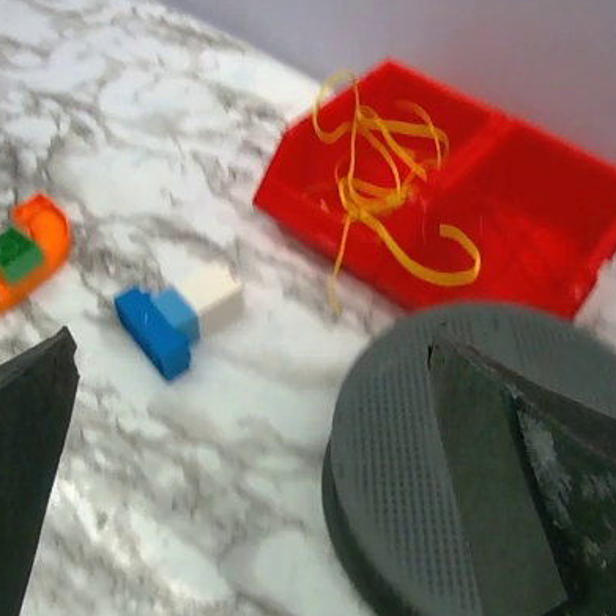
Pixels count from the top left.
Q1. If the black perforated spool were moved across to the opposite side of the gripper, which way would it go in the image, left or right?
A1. left

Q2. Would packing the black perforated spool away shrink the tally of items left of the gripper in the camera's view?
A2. no

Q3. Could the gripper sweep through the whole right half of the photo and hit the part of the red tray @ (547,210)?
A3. yes

